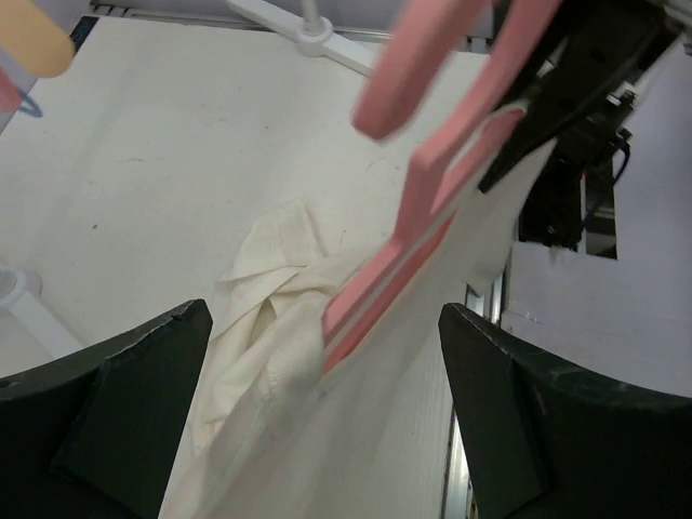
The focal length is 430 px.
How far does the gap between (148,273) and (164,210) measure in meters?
0.090

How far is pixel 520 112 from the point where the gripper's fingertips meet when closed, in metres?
0.148

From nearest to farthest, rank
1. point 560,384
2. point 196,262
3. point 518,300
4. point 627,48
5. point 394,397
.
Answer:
1. point 560,384
2. point 627,48
3. point 394,397
4. point 518,300
5. point 196,262

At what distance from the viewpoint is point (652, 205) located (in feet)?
1.726

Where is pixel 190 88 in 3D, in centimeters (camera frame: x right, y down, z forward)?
(-22.5, -26.9, 64.7)

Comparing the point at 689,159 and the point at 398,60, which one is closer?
the point at 398,60

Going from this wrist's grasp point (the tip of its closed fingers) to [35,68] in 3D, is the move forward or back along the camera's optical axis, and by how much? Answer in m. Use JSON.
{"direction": "forward", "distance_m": 0.059}

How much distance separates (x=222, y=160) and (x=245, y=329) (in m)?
0.248

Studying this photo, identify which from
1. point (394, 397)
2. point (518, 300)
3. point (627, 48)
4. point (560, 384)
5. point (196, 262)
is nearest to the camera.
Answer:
point (560, 384)

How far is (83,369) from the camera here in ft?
0.285

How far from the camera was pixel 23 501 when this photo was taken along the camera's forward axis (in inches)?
2.72

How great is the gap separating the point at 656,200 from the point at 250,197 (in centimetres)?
51.8

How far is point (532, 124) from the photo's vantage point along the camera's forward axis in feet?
0.681

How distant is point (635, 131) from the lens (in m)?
0.571

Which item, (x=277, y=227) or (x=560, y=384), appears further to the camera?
(x=277, y=227)

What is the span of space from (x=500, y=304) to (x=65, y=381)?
47.2 cm

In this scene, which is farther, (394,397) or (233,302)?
(233,302)

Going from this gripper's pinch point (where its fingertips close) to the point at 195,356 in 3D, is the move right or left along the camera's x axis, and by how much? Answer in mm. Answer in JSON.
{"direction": "left", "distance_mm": 42}

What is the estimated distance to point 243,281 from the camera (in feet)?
1.568

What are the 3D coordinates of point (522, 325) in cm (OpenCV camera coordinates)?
(20.6, 7.0, 47.2)

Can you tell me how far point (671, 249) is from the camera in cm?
50.2

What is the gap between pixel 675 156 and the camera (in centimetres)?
55.2

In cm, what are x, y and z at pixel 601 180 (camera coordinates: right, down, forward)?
(34.1, -10.8, 54.3)

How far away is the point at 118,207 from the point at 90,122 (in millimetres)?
168

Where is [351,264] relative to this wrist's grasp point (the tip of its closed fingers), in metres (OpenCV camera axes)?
(0.022, -0.016, 0.364)

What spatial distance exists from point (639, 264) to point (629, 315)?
0.224ft

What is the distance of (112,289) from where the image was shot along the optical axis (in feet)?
1.701
